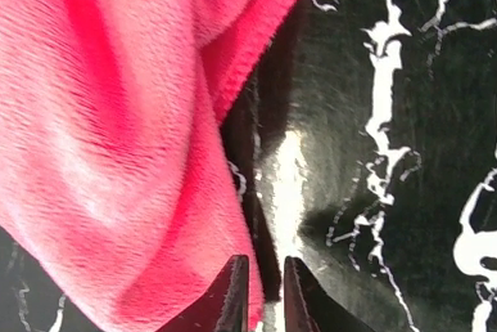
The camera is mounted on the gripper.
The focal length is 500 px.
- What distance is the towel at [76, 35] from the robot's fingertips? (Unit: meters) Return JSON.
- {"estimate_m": 0.081}
